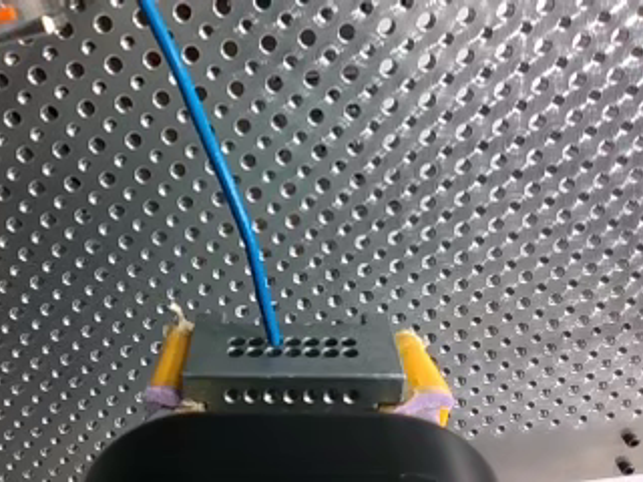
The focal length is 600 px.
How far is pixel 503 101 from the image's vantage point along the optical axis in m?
0.336

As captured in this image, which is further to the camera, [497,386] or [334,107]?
[497,386]

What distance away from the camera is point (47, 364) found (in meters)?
0.390

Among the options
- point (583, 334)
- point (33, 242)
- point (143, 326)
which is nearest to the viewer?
point (33, 242)

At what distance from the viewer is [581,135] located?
35.0 centimetres

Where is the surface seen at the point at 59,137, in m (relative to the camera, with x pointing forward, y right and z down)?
(0.322, -0.142, -0.056)

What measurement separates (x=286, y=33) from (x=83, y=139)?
12.3 centimetres

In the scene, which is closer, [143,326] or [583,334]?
[143,326]

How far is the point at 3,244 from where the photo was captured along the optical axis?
350 mm

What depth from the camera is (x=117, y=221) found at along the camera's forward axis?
13.67 inches

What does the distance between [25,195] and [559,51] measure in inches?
11.80

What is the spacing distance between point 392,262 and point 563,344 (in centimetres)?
13.8

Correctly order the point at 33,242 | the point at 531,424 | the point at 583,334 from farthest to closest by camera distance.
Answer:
the point at 531,424 → the point at 583,334 → the point at 33,242

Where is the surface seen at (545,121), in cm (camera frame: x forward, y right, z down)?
(34.4, 12.3, -6.6)

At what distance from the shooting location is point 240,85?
0.322m

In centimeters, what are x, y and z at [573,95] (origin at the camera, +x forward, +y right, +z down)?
(33.8, 13.5, -7.8)

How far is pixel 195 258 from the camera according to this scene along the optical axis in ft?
1.202

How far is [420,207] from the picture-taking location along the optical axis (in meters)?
0.361

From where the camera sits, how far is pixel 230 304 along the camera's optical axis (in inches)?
14.99

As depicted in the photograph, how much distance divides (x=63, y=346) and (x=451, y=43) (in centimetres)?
29.7

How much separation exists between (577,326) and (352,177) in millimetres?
189

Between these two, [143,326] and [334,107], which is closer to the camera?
[334,107]

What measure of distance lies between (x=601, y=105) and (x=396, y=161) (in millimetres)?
113
